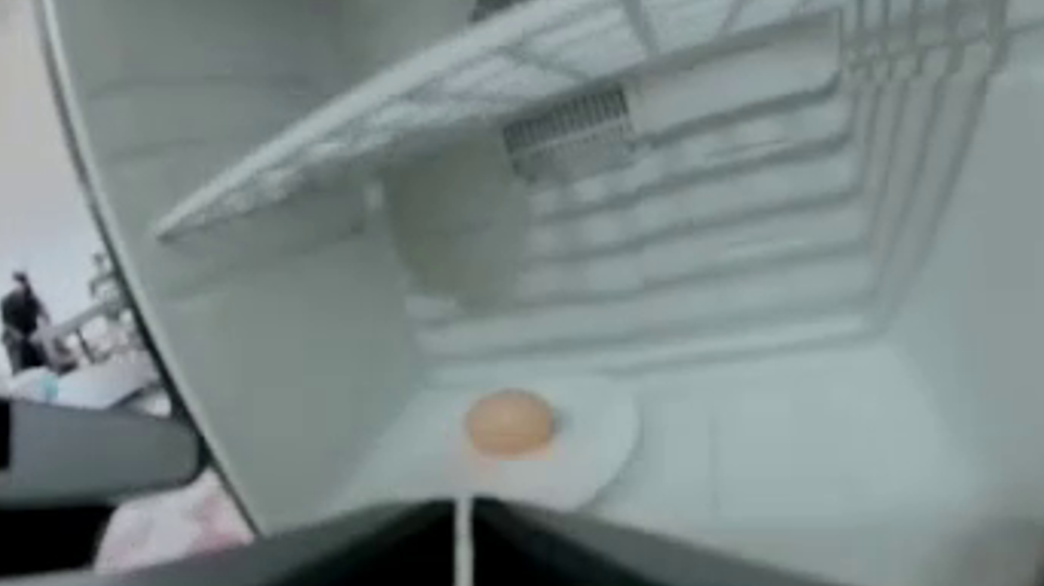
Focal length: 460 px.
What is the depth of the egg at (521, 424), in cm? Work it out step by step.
Actual size ≈ 5.6 cm
Opposite edges: (465, 424), (557, 424)
Apparent size = 557 - 465 = 92 px
Depth = focal length * actual size / apparent size = 460 * 5.6 / 92 = 28.0 cm
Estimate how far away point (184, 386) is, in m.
0.228
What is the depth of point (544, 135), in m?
0.302
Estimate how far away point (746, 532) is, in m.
0.167
